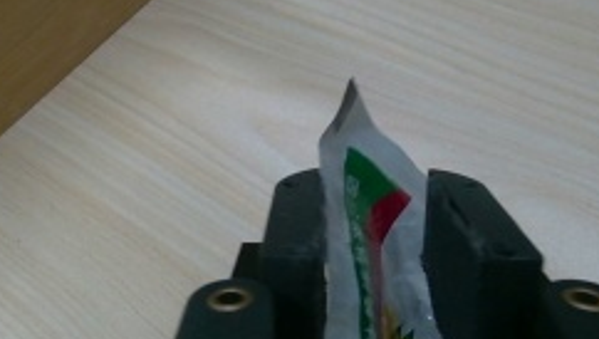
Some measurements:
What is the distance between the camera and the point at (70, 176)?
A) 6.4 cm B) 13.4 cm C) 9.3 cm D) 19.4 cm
D) 19.4 cm
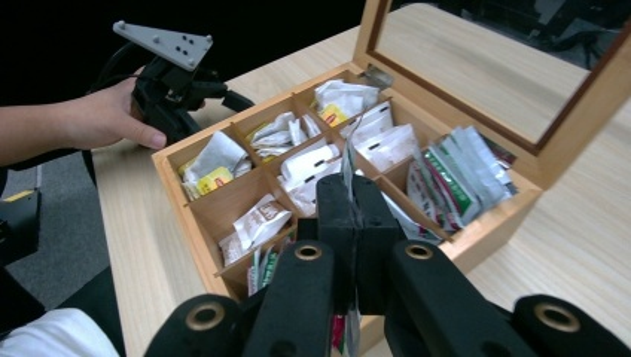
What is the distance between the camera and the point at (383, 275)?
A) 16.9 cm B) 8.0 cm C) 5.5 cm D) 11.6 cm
B) 8.0 cm
